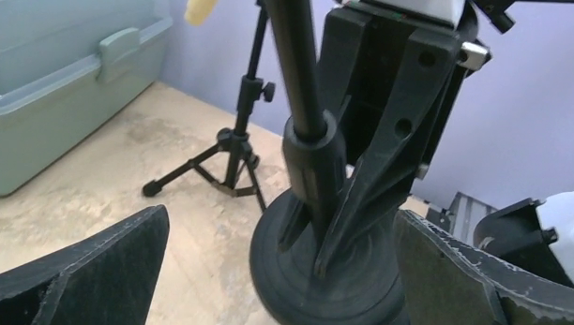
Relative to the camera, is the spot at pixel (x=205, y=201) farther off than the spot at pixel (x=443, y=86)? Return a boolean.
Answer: True
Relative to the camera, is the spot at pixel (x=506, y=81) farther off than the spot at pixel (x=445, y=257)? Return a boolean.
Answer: True
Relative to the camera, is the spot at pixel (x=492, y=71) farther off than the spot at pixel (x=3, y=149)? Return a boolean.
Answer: True
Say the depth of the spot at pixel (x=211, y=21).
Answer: 72.4 cm
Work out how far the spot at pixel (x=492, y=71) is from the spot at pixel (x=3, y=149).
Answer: 58.6 cm
